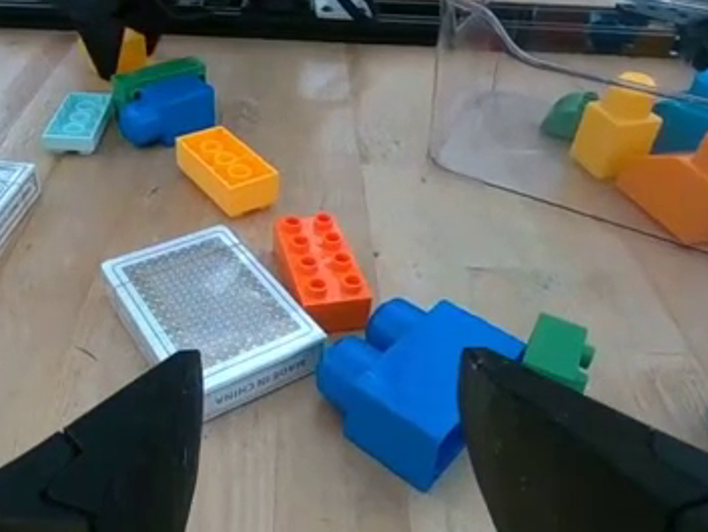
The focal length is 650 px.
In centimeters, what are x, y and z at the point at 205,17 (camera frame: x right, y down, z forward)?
(-13.2, -22.0, 55.7)

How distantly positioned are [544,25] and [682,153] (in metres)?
0.25

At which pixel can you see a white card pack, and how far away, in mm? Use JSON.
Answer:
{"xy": [209, 306], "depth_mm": 275}

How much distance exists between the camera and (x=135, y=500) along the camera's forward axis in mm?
67

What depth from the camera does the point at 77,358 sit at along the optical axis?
267 millimetres

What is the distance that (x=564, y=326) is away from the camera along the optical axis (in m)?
0.27

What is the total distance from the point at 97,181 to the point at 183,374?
31.7 cm

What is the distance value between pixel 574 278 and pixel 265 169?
17.4cm

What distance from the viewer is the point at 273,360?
0.26 m

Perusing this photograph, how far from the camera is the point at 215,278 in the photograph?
11.44 inches

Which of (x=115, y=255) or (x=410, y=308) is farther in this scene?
(x=115, y=255)

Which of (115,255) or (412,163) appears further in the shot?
(412,163)

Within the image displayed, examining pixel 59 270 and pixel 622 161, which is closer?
pixel 59 270

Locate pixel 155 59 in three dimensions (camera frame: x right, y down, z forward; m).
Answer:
(-0.165, -0.172, 0.517)

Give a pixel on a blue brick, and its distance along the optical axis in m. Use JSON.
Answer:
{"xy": [418, 380], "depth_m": 0.241}

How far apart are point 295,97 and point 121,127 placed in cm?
14.1

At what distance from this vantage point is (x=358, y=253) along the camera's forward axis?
34.6 cm

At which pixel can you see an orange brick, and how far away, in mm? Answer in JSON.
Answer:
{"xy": [321, 268], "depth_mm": 303}

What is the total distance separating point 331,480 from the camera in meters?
0.24

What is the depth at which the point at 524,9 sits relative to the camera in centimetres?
58.7
